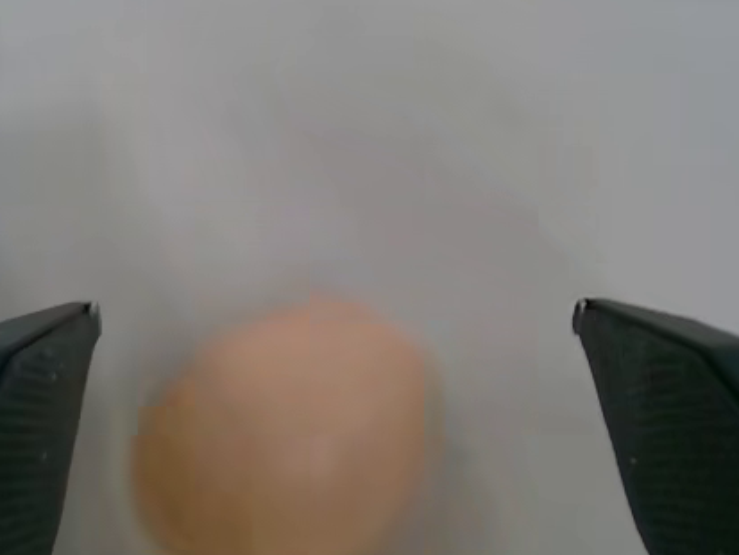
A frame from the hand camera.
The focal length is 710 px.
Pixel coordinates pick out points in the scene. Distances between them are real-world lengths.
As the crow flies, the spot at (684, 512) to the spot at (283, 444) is 5 centimeters.
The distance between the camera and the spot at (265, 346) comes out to 11 centimeters.
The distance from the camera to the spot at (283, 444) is 9 centimeters.
